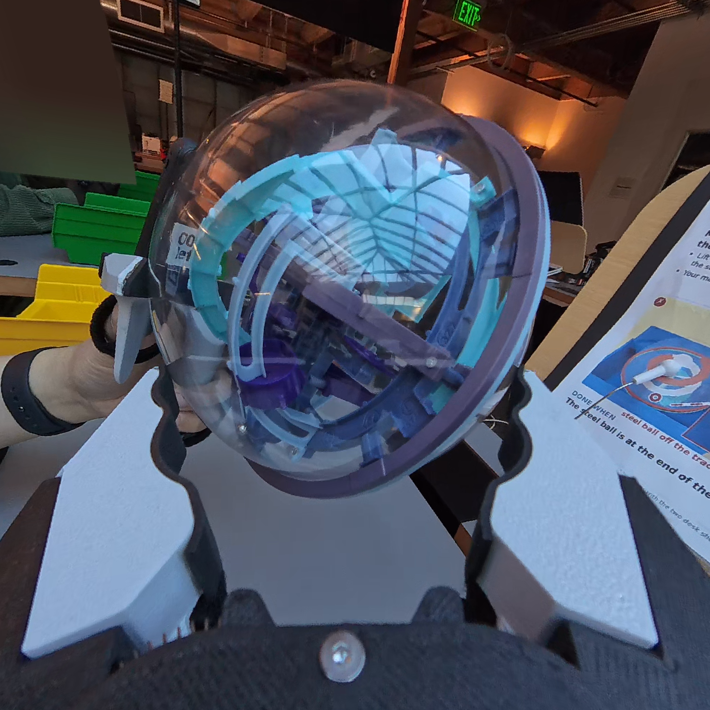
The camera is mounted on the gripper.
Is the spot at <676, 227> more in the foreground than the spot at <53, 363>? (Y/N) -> N.
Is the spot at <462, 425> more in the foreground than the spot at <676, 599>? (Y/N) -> N.
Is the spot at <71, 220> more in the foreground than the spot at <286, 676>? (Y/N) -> N.
